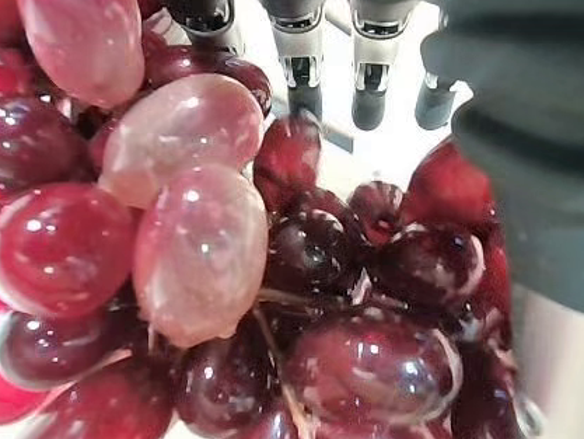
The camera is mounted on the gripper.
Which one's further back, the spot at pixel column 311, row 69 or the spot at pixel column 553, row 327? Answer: The spot at pixel column 311, row 69.
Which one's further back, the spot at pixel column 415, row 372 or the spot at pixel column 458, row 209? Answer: The spot at pixel column 458, row 209.
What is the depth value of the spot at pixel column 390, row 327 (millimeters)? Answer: Roughly 82 mm.
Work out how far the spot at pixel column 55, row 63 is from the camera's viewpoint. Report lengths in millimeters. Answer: Roughly 87 mm.
